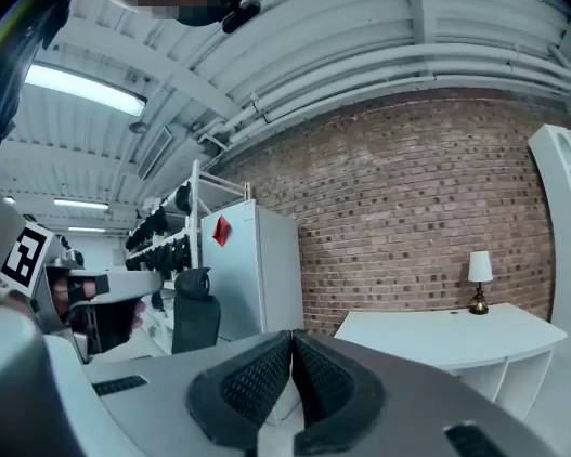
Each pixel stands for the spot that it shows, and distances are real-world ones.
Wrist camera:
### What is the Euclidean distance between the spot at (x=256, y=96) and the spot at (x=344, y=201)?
Around 119.4 cm

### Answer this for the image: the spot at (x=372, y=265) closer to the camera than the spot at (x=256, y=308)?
No

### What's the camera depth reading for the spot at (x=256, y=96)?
Around 124.4 cm

